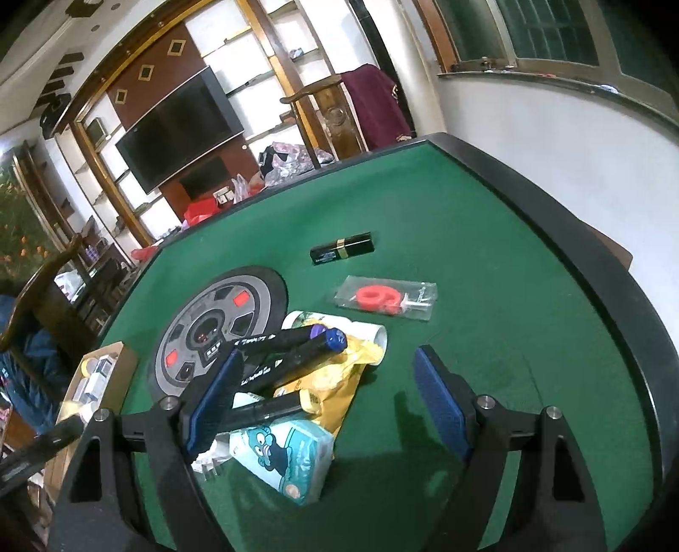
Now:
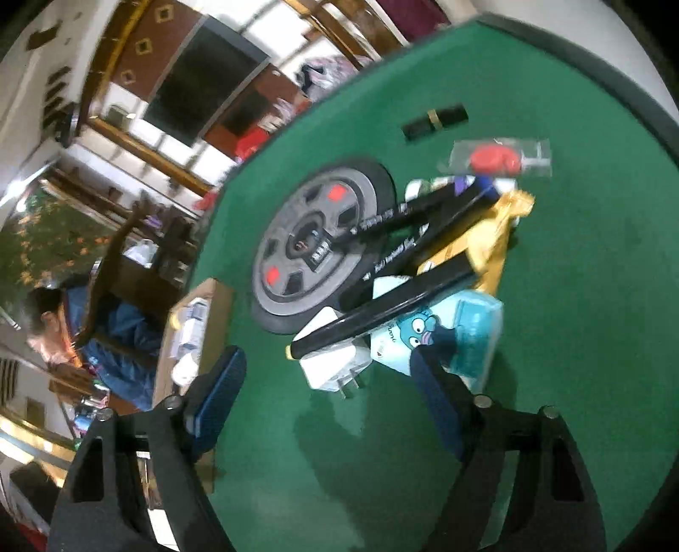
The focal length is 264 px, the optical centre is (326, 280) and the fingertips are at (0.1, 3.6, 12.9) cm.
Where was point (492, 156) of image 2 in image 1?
[376, 294]
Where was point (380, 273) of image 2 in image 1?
[242, 388]
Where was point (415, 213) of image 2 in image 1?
[279, 346]
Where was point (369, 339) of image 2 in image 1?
[229, 438]
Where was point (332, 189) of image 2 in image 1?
[239, 294]
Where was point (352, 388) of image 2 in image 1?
[213, 474]
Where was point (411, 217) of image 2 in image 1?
[280, 346]
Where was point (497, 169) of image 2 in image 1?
[377, 307]
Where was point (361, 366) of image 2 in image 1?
[222, 457]
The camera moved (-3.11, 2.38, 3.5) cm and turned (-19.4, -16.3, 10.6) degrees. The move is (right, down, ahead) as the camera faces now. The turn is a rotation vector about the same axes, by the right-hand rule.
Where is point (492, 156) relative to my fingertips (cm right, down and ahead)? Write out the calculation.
Same point in image 1: (376, 294)
Lens distortion: too large to triangulate
Depth ≈ 16.0 cm
Right of the camera ≈ 13.1 cm
Down from the camera ≈ -9.8 cm
From the fingertips = (right, down, depth) - fingertips = (13.1, -9.8, 16.0) - (0.1, 3.6, 12.9) = (13.0, -13.4, 3.1) cm
Between the fingers? no
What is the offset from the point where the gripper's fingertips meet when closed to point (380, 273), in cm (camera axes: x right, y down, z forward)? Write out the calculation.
Same point in image 1: (242, 388)
Lens distortion: too large to triangulate
Depth ≈ 16.3 cm
Right of the camera = (x - centre x) × depth / focal length = (380 - 326) × 16.3 / 264 = 3.3 cm
Down from the camera = (y - centre y) × depth / focal length = (273 - 280) × 16.3 / 264 = -0.4 cm
From the fingertips = (right, down, depth) - fingertips = (3.3, -0.4, 16.3) - (0.1, 3.6, 12.9) = (3.2, -4.0, 3.4) cm
Between the fingers? no
